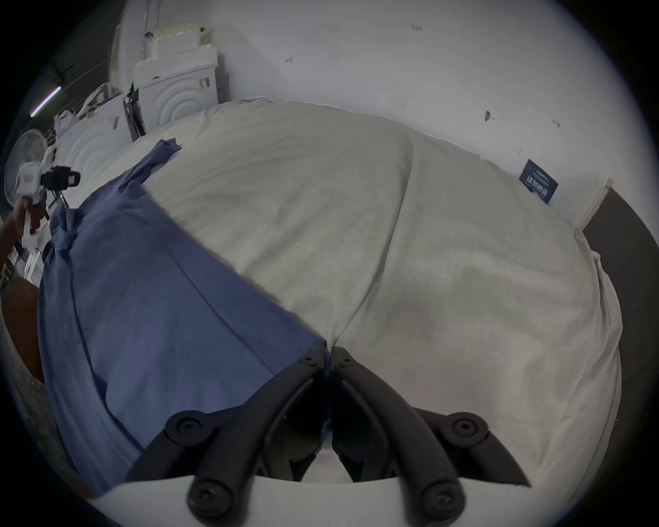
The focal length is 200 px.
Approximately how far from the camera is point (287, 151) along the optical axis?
28.3 centimetres

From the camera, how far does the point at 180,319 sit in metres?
0.113

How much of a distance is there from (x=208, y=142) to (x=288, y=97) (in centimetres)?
80.5

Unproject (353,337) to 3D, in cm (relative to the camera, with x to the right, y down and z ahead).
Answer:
(1.5, 4.8, 12.1)

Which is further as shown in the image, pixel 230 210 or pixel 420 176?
pixel 420 176

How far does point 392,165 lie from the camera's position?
0.271 metres

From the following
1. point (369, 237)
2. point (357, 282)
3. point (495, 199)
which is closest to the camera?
point (357, 282)

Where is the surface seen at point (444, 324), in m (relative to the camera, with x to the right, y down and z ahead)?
(0.087, 0.046, 0.127)

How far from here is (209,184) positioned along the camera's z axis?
8.65 inches

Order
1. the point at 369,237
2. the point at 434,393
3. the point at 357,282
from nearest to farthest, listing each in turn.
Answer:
the point at 434,393 < the point at 357,282 < the point at 369,237

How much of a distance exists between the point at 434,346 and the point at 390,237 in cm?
10.2

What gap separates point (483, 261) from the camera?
0.164 m

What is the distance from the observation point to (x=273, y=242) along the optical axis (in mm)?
164

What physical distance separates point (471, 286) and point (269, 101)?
1104mm

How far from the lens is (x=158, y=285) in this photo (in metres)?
0.125

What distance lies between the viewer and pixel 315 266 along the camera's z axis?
0.501 ft

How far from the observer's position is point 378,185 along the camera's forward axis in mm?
228

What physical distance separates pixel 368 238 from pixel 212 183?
21.8cm

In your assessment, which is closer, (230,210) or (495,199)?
(230,210)

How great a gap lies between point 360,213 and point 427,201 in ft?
0.328

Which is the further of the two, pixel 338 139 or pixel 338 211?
pixel 338 139

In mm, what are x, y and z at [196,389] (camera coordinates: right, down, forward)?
(-84, 80, 87)

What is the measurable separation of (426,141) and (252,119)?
0.506 m
